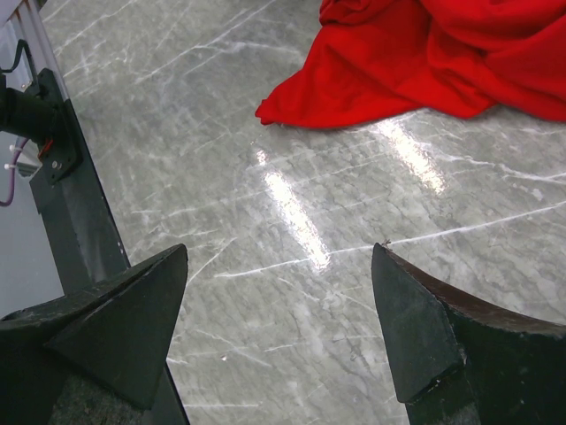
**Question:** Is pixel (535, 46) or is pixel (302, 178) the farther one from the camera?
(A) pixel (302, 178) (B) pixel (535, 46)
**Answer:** (A)

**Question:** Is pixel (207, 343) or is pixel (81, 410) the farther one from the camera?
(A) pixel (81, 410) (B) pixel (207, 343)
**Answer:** (B)

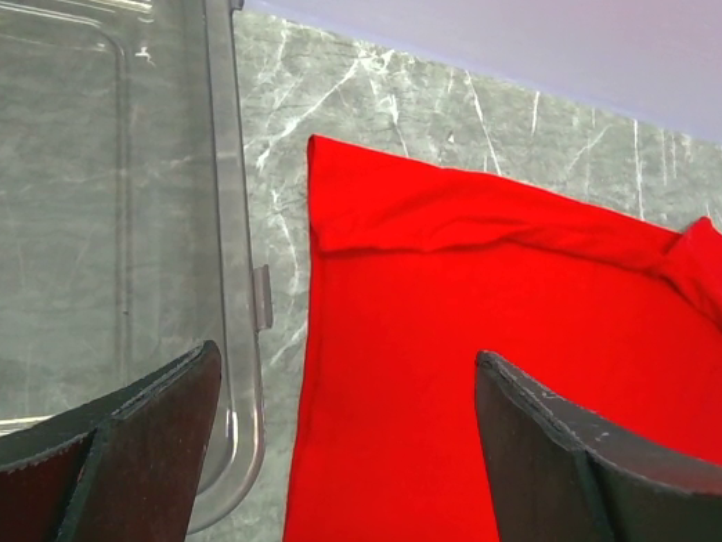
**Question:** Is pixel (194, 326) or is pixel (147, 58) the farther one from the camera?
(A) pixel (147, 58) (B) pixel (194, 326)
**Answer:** (A)

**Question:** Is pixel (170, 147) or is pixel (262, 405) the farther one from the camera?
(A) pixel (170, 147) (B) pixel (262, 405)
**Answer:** (A)

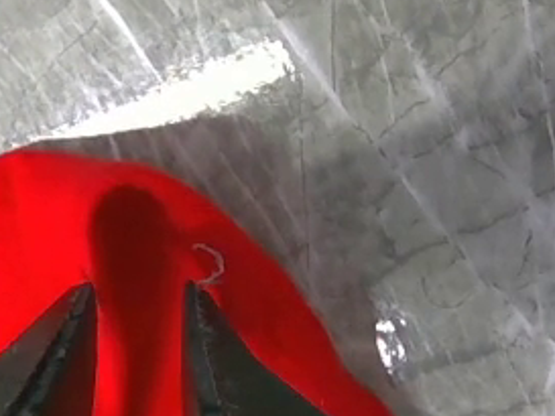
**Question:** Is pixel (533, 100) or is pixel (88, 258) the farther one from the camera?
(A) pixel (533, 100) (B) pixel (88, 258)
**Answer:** (B)

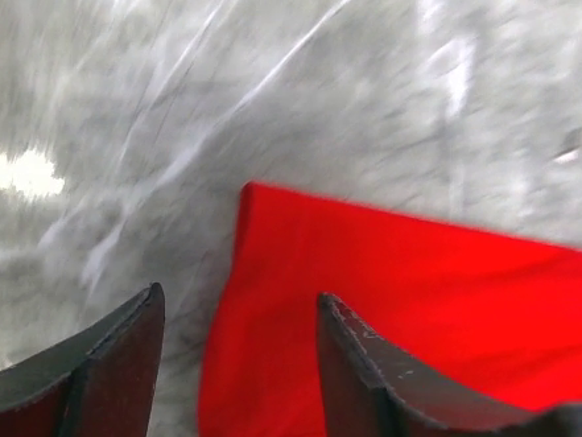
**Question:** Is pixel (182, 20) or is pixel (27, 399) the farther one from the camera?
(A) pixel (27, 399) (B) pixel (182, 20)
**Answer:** (B)

